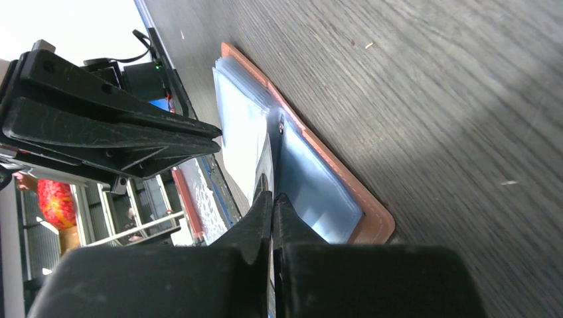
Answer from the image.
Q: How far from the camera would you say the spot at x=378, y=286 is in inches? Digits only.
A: 1.2
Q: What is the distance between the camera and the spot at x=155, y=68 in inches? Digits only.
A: 18.2
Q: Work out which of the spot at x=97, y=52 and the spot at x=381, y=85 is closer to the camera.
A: spot at x=381, y=85
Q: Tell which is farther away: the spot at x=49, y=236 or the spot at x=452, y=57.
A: spot at x=49, y=236
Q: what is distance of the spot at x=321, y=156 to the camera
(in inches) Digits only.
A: 5.1
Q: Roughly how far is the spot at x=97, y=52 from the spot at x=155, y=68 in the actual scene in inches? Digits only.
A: 14.9
